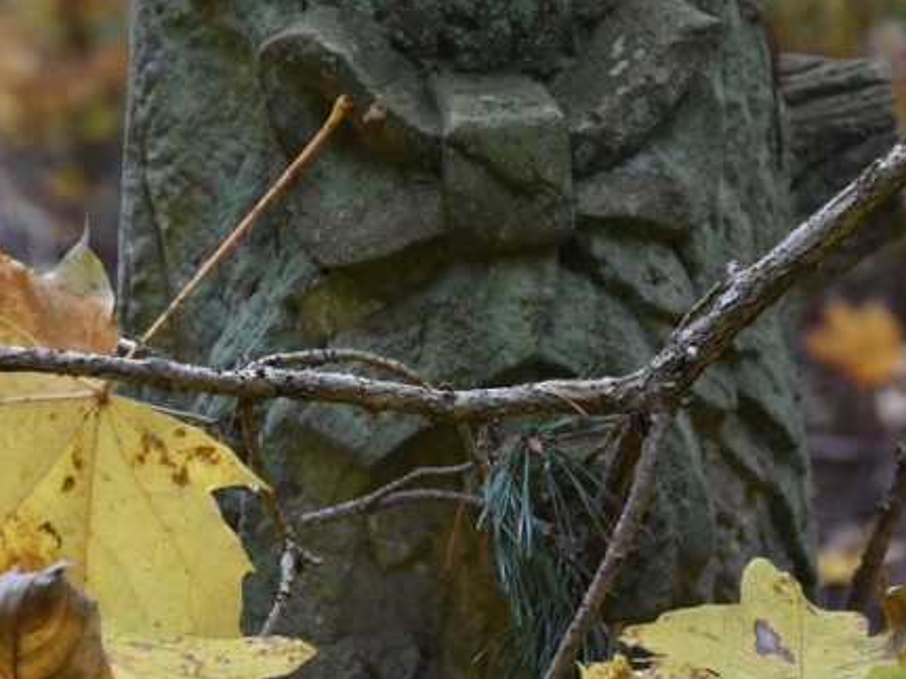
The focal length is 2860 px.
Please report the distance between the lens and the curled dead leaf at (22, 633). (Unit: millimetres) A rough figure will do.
590 mm.
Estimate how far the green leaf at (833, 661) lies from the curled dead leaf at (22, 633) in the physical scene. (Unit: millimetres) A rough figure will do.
189 mm.
